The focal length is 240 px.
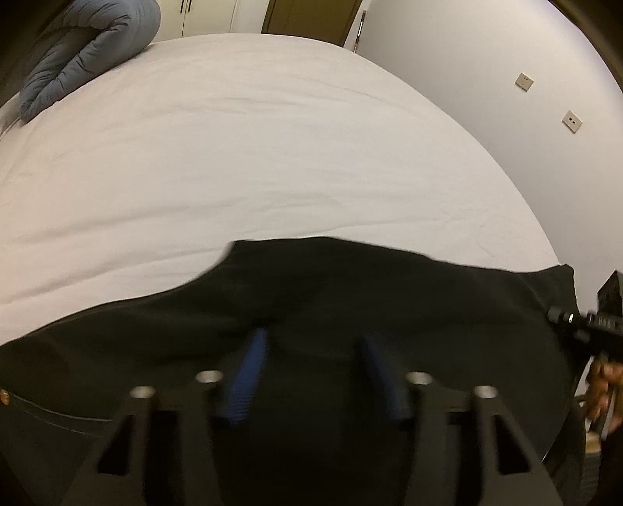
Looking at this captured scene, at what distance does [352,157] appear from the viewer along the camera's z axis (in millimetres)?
239

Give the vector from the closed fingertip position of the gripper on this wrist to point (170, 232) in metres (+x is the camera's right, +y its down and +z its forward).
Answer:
(-0.105, -0.062, 0.026)

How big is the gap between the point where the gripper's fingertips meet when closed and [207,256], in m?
0.09

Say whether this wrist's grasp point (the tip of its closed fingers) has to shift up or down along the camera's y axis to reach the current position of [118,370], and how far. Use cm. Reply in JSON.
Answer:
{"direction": "down", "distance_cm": 2.6}

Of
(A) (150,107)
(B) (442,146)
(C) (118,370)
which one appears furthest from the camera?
(B) (442,146)

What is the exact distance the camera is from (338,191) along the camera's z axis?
0.688 feet

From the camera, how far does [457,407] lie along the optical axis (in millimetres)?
60

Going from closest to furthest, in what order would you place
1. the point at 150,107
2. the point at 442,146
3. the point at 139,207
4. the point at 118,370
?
the point at 118,370
the point at 139,207
the point at 150,107
the point at 442,146

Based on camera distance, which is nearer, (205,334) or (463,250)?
(205,334)

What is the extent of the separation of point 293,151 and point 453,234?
18.8 centimetres

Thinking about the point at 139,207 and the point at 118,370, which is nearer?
the point at 118,370

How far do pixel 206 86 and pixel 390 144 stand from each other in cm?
30.4

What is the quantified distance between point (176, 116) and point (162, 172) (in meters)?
0.12

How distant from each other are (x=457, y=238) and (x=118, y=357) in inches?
12.07

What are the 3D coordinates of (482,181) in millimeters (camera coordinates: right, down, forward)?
(286, -146, 303)

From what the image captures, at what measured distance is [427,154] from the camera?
289mm

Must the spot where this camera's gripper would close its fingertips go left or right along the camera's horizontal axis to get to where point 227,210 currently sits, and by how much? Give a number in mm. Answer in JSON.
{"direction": "left", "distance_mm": 65}

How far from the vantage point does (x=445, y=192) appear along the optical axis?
25.2 centimetres

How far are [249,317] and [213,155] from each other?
168mm

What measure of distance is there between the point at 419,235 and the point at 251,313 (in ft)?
0.55

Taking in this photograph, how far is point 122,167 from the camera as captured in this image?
175mm

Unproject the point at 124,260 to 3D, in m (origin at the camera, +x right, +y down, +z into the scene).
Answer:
(-0.136, -0.006, 0.136)

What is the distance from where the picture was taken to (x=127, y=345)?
108 mm

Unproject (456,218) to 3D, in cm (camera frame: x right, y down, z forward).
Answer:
(16.7, -5.7, 23.3)

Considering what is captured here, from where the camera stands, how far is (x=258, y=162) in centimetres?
20.7

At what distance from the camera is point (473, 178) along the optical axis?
0.978 feet

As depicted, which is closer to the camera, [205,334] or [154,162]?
[205,334]
